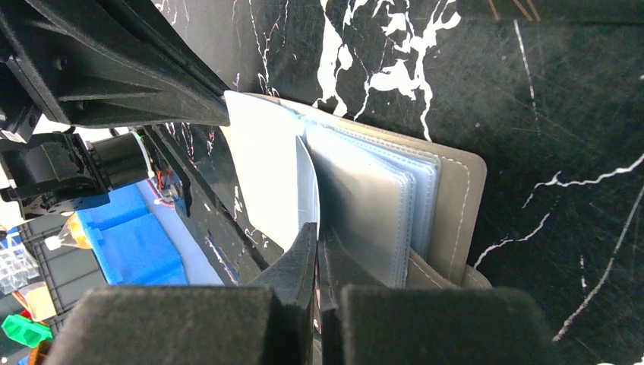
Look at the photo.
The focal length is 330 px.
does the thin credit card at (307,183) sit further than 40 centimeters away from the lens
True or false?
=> False.
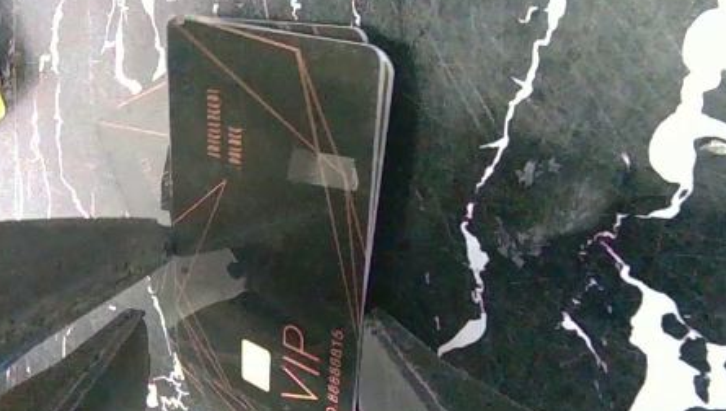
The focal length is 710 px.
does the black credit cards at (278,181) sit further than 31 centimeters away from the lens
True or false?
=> False.
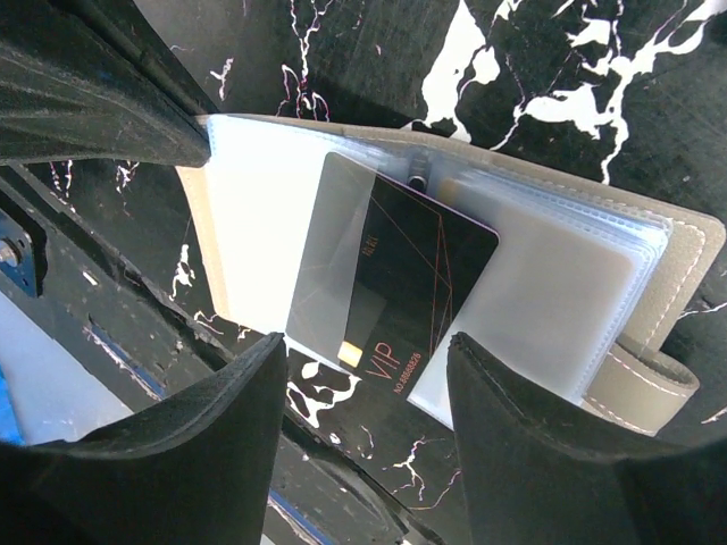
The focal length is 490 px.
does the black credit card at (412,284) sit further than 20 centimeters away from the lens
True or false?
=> False.
